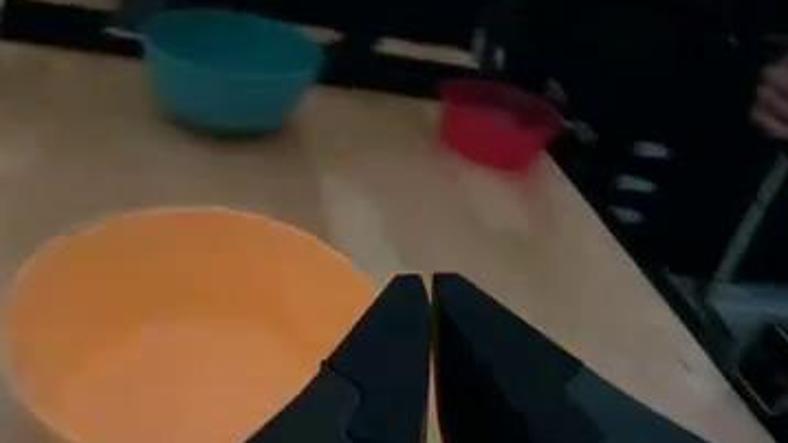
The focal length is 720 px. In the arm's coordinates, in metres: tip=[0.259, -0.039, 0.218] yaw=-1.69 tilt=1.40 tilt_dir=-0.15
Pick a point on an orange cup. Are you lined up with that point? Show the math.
Orange cup: at (179, 314)
Where the gripper would land if lowered straight down: below the image
Gap right in the image ≈ -0.064 m
Gap up in the image ≈ 0.175 m
Image right, in the arm's axes = (cos(yaw), sin(yaw)) = (cos(-1.69), sin(-1.69)) = (-0.119, -0.993)
Image up, in the arm's axes = (-sin(yaw), cos(yaw)) = (0.993, -0.119)
Move = gap right · image right + gap up · image up = -0.064 · (-0.119, -0.993) + 0.175 · (0.993, -0.119) = (0.181, 0.043) m
Goal = tip + move = (0.259, -0.039) + (0.181, 0.043) = (0.440, 0.004) m
Distance to move = √(0.181² + 0.043²) = 0.186 m
Lined up (within 0.02 m)? 0.186 ≥ 0.02, so no
